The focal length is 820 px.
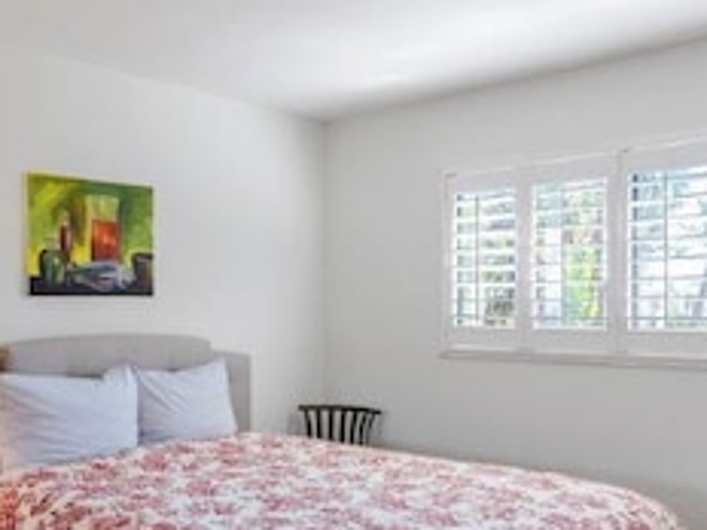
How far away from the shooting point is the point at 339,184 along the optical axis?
4815mm

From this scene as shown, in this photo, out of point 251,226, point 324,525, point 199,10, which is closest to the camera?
point 324,525

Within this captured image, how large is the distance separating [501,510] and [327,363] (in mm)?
2419

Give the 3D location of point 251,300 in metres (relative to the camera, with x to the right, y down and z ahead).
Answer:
(-0.57, 0.20, 4.44)

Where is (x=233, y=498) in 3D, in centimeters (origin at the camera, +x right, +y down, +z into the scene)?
(-39, 76, 260)

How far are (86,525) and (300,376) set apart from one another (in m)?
2.36

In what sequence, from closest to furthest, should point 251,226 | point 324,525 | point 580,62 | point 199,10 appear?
point 324,525
point 199,10
point 580,62
point 251,226

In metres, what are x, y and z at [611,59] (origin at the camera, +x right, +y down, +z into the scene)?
(1.10, -0.88, 3.68)

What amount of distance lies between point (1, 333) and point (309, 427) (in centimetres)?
183

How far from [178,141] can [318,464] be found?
184cm

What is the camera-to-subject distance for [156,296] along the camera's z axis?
13.1 feet

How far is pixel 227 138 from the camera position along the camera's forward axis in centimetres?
436

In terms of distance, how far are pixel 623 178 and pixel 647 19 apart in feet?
2.23

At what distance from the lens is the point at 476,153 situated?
416 centimetres

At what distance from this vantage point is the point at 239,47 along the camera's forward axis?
3.51 m

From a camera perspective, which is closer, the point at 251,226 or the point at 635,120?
the point at 635,120

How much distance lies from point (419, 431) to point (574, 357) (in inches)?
38.7

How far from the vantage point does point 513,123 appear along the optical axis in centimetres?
402

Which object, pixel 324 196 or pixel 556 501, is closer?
pixel 556 501

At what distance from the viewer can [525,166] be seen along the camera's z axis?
3.95 meters

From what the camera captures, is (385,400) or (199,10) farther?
(385,400)

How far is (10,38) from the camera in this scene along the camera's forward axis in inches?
133

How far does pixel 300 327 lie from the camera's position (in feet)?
15.5
